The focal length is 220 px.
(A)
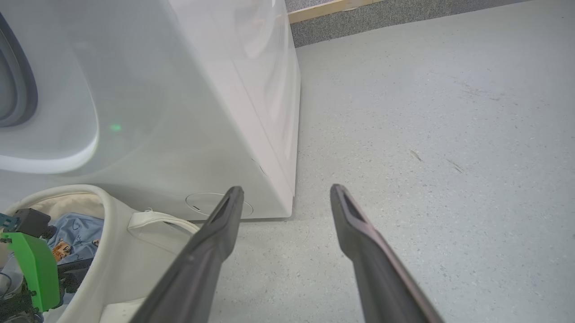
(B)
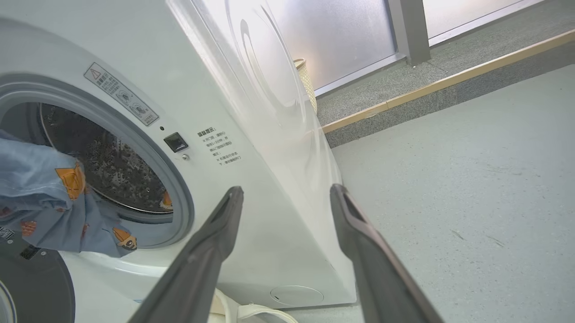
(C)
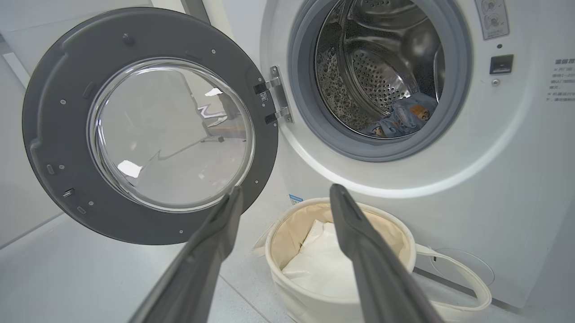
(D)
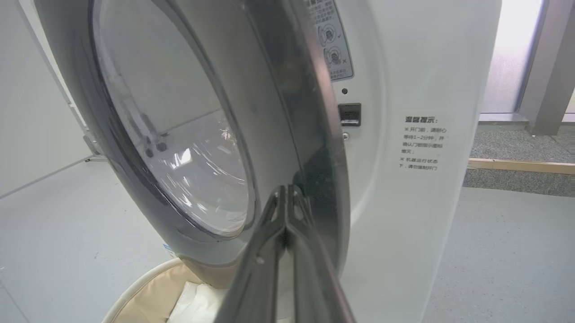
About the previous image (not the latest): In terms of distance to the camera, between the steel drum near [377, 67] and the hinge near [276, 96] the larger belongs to the steel drum.
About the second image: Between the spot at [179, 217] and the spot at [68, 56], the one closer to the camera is the spot at [68, 56].
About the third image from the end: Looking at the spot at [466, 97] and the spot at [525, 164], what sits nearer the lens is the spot at [525, 164].
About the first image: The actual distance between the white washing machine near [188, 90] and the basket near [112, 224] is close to 8 inches.
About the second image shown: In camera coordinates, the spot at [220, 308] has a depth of 17 inches.
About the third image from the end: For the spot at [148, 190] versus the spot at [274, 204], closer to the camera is the spot at [274, 204].
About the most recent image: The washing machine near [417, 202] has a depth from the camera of 8 inches.
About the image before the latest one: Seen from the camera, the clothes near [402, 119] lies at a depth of 20 inches.
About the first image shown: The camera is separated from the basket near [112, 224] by 10 inches.
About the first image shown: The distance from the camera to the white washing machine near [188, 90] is 7 inches.
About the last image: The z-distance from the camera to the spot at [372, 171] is 8 inches.
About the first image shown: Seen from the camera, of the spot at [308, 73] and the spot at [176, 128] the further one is the spot at [308, 73].
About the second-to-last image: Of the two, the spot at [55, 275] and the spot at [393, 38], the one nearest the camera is the spot at [393, 38].
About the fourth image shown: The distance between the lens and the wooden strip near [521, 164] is 27 inches.
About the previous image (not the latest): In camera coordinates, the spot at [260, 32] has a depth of 18 inches.
